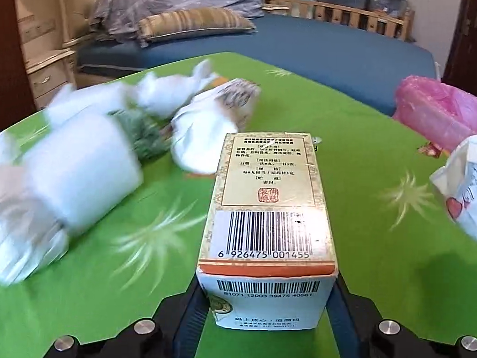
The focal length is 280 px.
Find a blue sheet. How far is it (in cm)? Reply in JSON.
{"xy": [362, 64], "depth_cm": 94.7}
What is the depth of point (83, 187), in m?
0.145
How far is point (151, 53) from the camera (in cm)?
103.5
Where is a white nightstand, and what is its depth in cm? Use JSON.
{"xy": [50, 70], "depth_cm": 103.7}
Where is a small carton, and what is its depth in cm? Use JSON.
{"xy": [268, 269], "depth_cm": 9.2}
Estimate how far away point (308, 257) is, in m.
0.096
